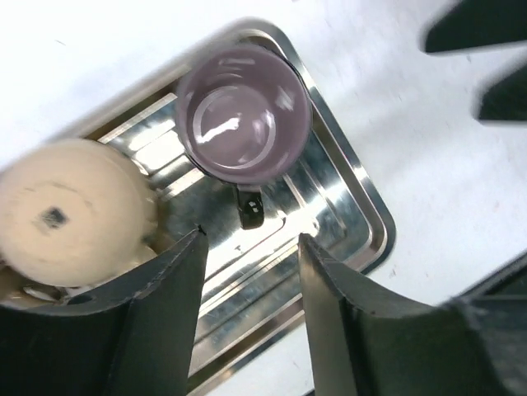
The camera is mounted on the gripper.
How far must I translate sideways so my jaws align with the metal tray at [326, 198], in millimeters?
Right: 65 mm
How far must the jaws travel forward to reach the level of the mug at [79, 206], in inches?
Approximately 1.4 in
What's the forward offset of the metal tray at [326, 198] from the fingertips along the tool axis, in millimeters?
Approximately 118 mm
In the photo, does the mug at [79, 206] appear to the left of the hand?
Yep
